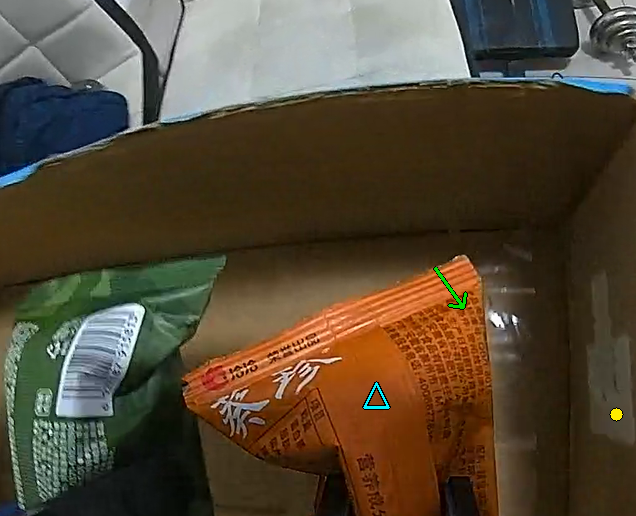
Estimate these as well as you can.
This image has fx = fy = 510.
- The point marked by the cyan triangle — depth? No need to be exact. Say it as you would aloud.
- Four inches
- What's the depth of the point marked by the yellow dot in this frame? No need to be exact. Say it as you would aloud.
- Five inches
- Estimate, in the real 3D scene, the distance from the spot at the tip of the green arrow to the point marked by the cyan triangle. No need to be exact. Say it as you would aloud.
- One inch
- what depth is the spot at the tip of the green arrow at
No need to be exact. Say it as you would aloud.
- Four inches
